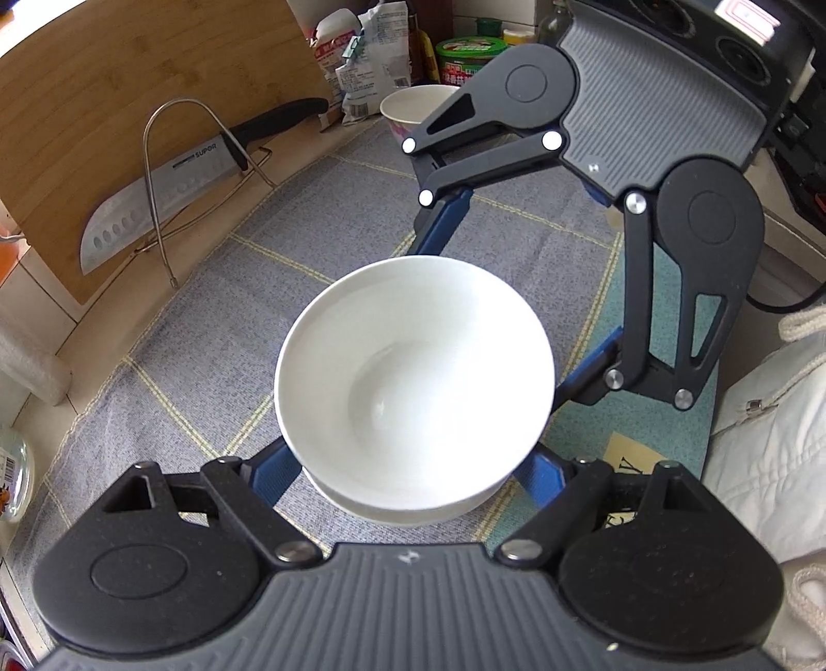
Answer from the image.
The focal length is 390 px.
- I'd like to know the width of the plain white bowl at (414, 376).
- Something like 10.1 centimetres.
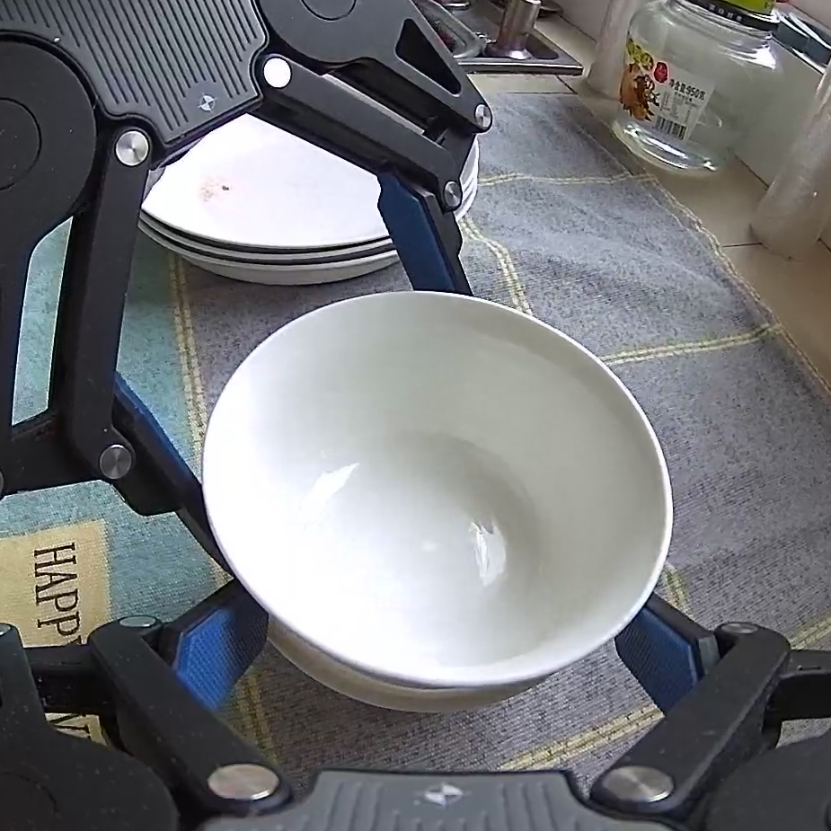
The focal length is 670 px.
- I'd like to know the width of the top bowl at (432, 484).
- Something like 9.9 centimetres.
